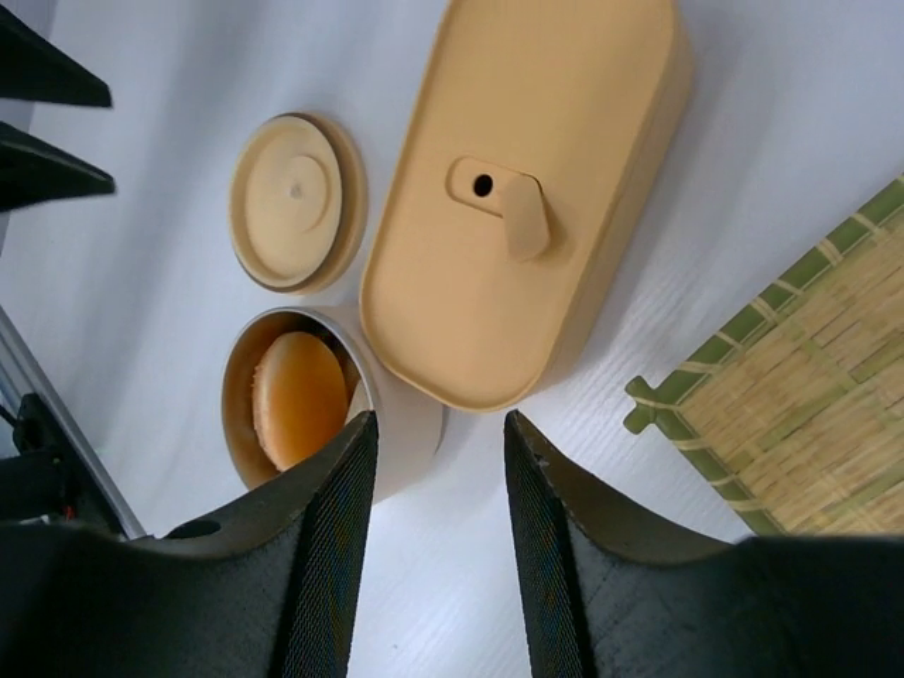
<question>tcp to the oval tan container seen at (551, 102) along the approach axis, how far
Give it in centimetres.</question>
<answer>It's 12.8 centimetres.</answer>
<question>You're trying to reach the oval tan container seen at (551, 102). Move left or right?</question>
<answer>Going by the photo, right.</answer>
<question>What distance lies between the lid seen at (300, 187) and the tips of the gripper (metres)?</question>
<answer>That's about 0.242 metres.</answer>
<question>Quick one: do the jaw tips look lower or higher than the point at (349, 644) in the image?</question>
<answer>The jaw tips are higher in the image.</answer>
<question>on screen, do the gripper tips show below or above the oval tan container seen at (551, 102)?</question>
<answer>In the frame, the gripper tips are below the oval tan container seen at (551, 102).</answer>
